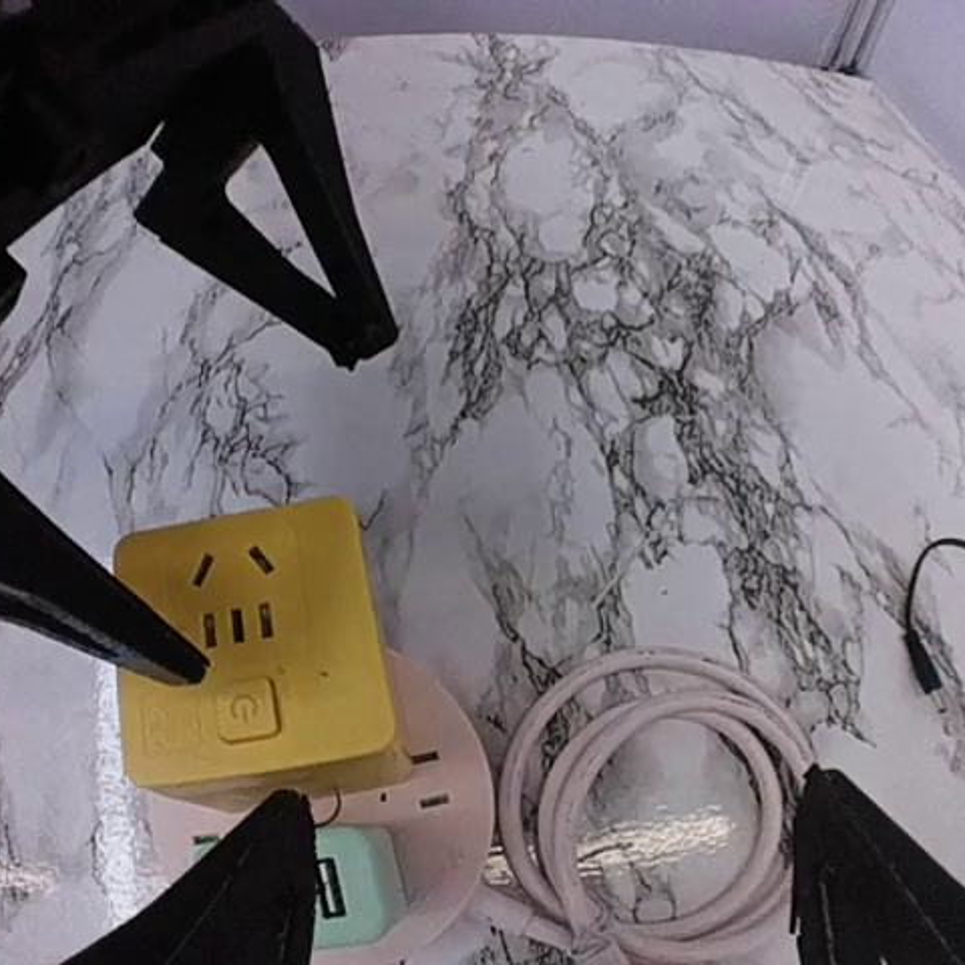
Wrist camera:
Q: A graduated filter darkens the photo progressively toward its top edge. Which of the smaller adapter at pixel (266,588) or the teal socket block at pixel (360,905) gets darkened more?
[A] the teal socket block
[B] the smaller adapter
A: [B]
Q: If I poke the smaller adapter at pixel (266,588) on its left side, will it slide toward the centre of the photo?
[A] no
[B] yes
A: [B]
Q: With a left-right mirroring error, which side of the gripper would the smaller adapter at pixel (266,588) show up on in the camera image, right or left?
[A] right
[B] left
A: [A]
